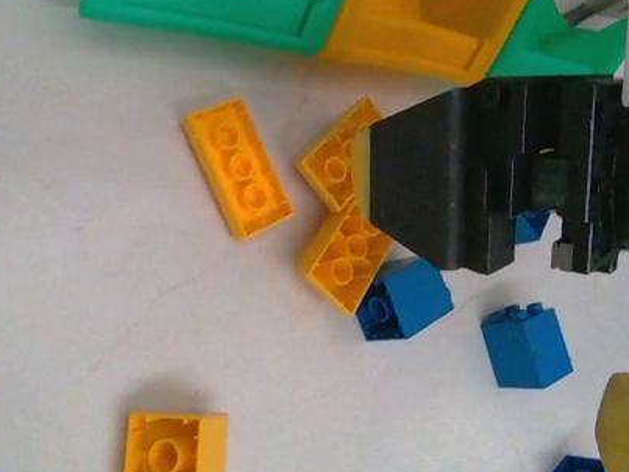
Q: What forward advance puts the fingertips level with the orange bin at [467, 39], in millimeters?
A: around 286 mm
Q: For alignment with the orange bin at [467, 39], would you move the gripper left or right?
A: right
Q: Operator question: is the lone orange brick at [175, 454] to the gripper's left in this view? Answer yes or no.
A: yes
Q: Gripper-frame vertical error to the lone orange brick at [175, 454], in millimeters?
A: 129 mm down
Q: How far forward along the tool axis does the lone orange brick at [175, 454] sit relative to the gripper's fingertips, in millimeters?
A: around 100 mm
